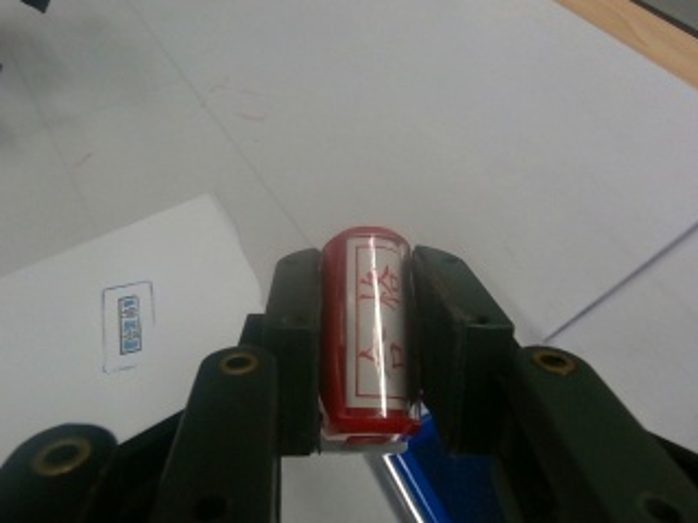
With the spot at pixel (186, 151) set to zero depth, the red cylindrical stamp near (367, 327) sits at -19.0 centimetres.
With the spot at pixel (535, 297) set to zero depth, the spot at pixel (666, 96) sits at 9.8 centimetres.
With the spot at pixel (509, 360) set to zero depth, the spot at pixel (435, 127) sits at 23.0 centimetres.
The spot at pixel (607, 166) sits 29.6 centimetres from the camera.
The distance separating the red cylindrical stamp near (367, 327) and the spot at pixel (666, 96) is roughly 35.4 centimetres.
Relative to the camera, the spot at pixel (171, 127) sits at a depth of 28.8 centimetres.
